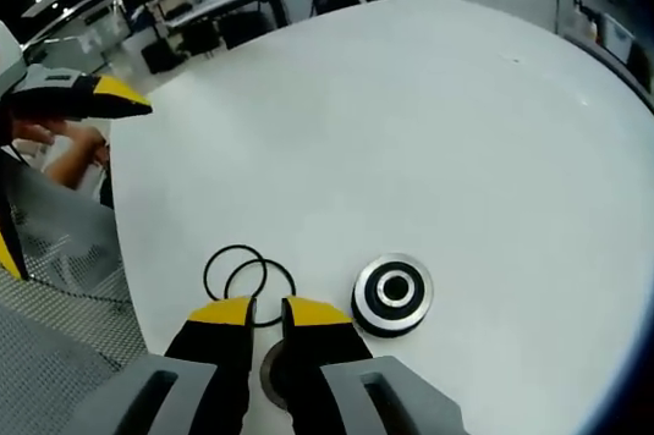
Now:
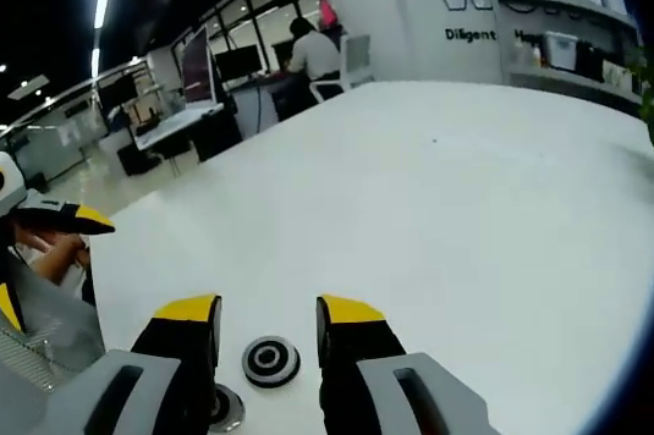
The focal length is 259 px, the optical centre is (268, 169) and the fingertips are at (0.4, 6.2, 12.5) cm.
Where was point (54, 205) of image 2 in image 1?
[64, 81]
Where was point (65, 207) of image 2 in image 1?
[79, 80]
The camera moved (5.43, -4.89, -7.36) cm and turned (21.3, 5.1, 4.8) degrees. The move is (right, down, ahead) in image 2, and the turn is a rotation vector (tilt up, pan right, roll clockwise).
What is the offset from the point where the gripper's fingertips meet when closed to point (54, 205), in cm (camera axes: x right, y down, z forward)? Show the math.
In image 1: (64, 81)
Lens distortion: too large to triangulate
Estimated depth ≈ 20.9 cm
Right of the camera ≈ -23.4 cm
Down from the camera ≈ 4.0 cm
Offset = (right, down, depth) - fingertips = (-23.4, 4.0, 20.9) - (0.4, 6.2, 12.5) = (-23.8, -2.2, 8.4) cm
If I closed now, would that point be between the fingertips? no
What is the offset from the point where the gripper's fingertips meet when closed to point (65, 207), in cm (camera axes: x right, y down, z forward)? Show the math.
In image 1: (79, 80)
Lens distortion: too large to triangulate
Estimated depth ≈ 21.5 cm
Right of the camera ≈ -22.1 cm
Down from the camera ≈ 4.1 cm
Offset = (right, down, depth) - fingertips = (-22.1, 4.1, 21.5) - (0.4, 6.2, 12.5) = (-22.5, -2.1, 9.0) cm
If I closed now, would that point be between the fingertips? no
